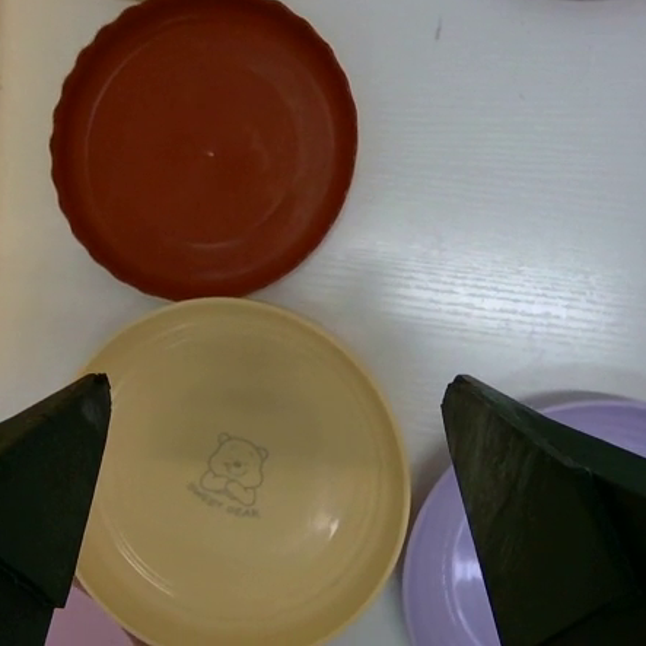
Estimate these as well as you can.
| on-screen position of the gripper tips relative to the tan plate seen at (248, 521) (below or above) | above |
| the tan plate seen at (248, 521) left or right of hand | left |
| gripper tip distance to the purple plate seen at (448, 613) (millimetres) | 232 |
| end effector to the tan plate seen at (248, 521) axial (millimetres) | 38 |
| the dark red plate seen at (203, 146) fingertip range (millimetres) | 215 |
